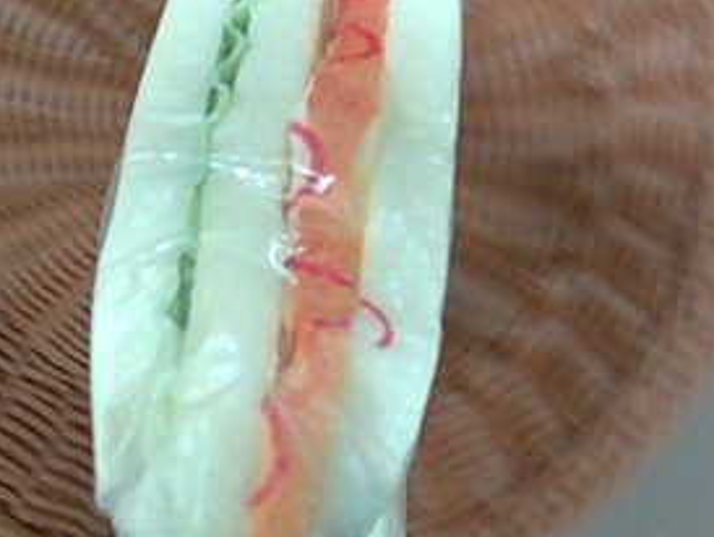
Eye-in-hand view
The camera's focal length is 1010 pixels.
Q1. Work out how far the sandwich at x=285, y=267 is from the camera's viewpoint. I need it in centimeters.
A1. 13.5

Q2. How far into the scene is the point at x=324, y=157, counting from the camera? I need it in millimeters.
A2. 141

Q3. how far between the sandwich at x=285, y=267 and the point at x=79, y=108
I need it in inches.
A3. 7.7

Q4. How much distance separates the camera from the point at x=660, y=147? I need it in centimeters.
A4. 27.3

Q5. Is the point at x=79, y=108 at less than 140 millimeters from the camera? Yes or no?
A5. no

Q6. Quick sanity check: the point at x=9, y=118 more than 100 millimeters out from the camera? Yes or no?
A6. yes

